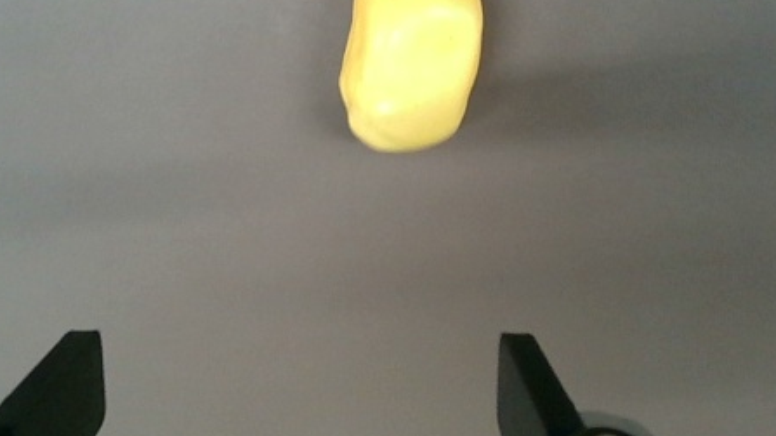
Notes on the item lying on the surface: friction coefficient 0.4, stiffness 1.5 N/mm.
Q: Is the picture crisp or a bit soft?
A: A bit soft and blurry
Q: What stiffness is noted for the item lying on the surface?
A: Its noted stiffness is 1.5 N/mm.
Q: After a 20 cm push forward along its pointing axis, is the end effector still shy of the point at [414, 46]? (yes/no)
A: No
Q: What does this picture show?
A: A smooth, lumpy yellow object lies on a plain greyish surface, with two dark gripper fingers at the bottom edge.
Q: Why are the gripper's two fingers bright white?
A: They aren't white; both fingers are black or very dark.
